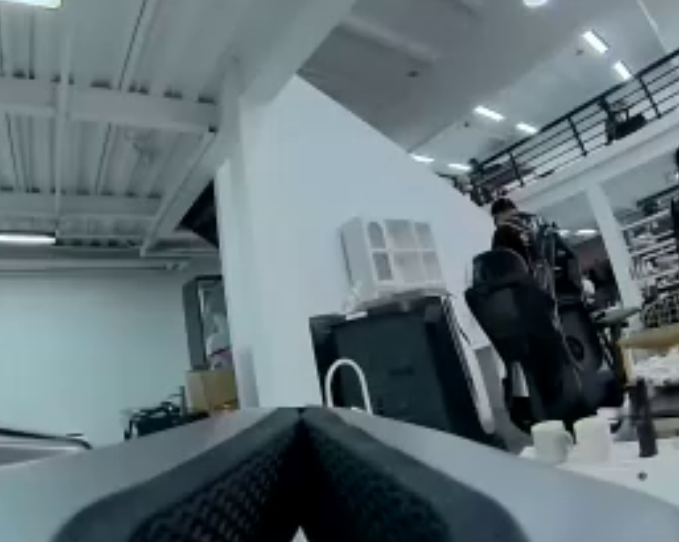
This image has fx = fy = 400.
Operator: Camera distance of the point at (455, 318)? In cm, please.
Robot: 209
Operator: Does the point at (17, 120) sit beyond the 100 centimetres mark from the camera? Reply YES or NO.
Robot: YES
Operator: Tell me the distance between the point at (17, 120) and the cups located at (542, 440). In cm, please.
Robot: 330
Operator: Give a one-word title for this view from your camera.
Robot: Workshop
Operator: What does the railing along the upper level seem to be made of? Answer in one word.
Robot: Metal
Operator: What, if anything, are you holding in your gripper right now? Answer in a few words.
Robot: Nothing that can be seen
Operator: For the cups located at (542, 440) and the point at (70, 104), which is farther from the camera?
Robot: point at (70, 104)
